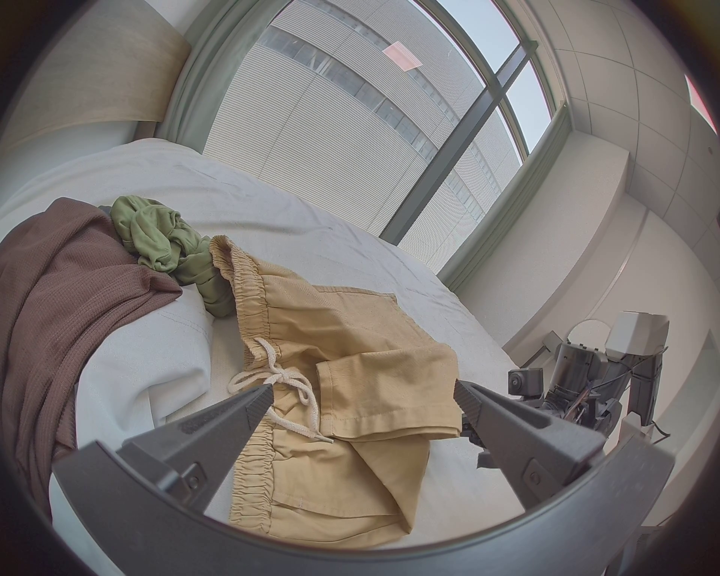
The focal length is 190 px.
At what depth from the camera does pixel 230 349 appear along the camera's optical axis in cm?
18.6

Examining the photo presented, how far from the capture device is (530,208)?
1.548 metres

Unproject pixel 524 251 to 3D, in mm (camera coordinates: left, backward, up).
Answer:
(-1653, -1576, 376)

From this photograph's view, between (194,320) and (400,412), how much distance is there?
211mm

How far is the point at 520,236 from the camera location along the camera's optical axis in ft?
5.292

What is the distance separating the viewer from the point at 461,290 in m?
1.991

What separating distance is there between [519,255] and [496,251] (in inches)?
9.69

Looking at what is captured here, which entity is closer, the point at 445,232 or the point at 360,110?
the point at 360,110

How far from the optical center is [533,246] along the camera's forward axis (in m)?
1.508

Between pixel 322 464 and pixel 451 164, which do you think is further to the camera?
pixel 451 164

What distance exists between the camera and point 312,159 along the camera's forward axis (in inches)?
38.68

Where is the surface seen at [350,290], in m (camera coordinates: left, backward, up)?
(0.022, -0.434, -0.005)

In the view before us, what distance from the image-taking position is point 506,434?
0.047 meters

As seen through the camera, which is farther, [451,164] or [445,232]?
[445,232]

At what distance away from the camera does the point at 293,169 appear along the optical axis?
0.968 meters

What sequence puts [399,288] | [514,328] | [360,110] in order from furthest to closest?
[514,328] → [360,110] → [399,288]

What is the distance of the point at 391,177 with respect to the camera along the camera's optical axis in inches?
49.12

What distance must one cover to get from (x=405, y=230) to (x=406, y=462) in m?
1.450

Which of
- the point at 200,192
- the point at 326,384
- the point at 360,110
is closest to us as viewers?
the point at 326,384

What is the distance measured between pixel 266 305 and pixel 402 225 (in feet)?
4.516

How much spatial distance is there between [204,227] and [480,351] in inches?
35.91

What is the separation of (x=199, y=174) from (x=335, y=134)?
2.643 feet

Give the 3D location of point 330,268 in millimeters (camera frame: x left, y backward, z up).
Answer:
(72, -478, 49)
